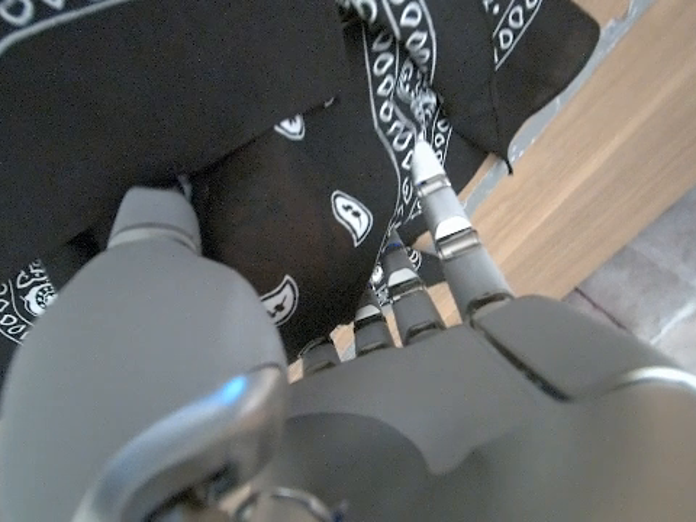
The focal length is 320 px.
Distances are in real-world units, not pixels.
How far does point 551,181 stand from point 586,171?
0.030m

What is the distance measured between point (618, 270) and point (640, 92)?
0.648 feet

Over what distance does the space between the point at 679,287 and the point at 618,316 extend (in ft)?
0.205

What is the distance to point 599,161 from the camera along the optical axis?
0.865 feet

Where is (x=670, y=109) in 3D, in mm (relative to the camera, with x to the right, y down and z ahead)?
(236, -102, 255)

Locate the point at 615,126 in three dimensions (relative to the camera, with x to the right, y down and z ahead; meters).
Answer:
(0.193, -0.089, 0.249)

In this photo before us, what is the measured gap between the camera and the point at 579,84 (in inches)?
8.56

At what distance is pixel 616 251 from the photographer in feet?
1.130

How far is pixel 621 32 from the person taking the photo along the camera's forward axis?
8.14 inches

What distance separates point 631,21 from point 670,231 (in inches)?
9.62

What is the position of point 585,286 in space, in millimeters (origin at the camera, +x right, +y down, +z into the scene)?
(257, 26, 368)

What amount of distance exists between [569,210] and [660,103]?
0.275 feet

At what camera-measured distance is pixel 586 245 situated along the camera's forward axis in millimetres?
323

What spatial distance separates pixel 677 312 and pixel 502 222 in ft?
0.898

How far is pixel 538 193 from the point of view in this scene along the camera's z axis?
26.5 cm

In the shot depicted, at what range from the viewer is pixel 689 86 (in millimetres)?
248

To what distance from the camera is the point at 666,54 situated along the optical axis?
8.90 inches

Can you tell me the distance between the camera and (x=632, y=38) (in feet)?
0.694
